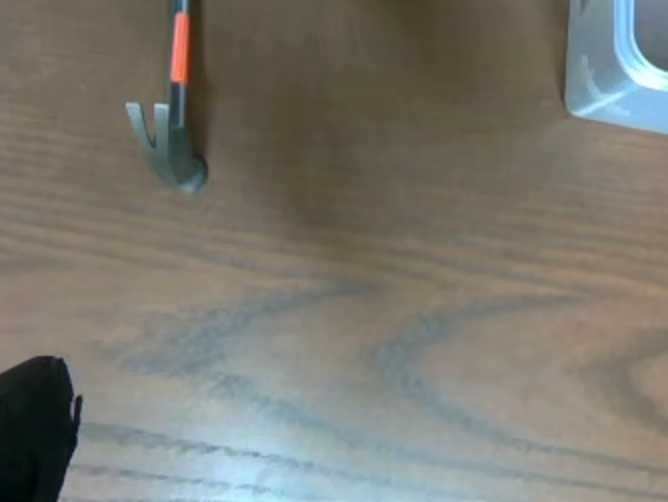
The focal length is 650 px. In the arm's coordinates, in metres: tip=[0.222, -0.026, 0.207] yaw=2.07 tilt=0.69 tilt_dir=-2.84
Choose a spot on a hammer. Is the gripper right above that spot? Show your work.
Hammer: pixel (175, 159)
Going straight down, the gripper lands at: (353, 327)
Offset right in the image ≈ -0.084 m
Offset up in the image ≈ 0.074 m
Image right, in the arm's axes = (cos(yaw), sin(yaw)) = (cos(2.07), sin(2.07)) = (-0.479, 0.878)
Image up, in the arm's axes = (-sin(yaw), cos(yaw)) = (-0.878, -0.479)
Move = offset right · image right + offset up · image up = -0.084 · (-0.479, 0.878) + 0.074 · (-0.878, -0.479) = (-0.025, -0.109) m
Goal = tip + move = (0.222, -0.026) + (-0.025, -0.109) = (0.197, -0.135) m
Distance to move = √((-0.025)² + (-0.109)²) = 0.112 m
Lined up (within 0.02 m)? 0.112 ≥ 0.02, so no
